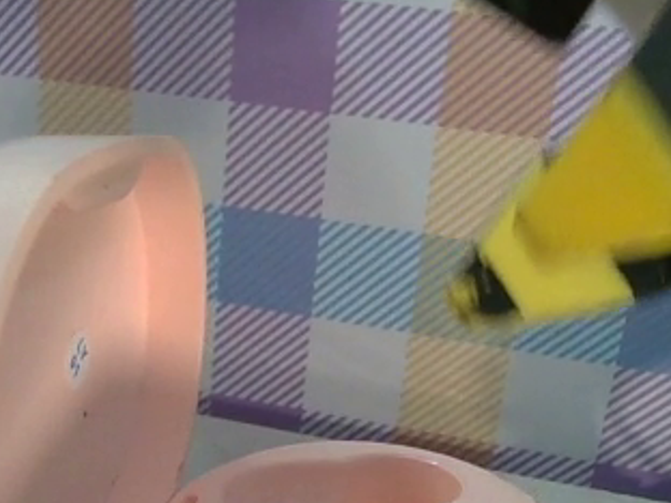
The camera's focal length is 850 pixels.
Please determine whether the surface at (x=56, y=117) is closer to the camera than the surface at (x=629, y=102). Yes or no?
no

Now determine: the surface at (x=540, y=286) or the surface at (x=659, y=450), which is farther from the camera?
the surface at (x=659, y=450)

depth from camera for the surface at (x=297, y=198)
In meters, please.
about 0.732 m

What's the depth of the surface at (x=441, y=198) in this frame (meters)?
about 0.705 m

Could you estimate how far the surface at (x=605, y=439) is from the camera (meters)?
about 0.709 m

Between the surface at (x=629, y=102) and the surface at (x=56, y=117), what's the distance (meters)?
about 0.671 m

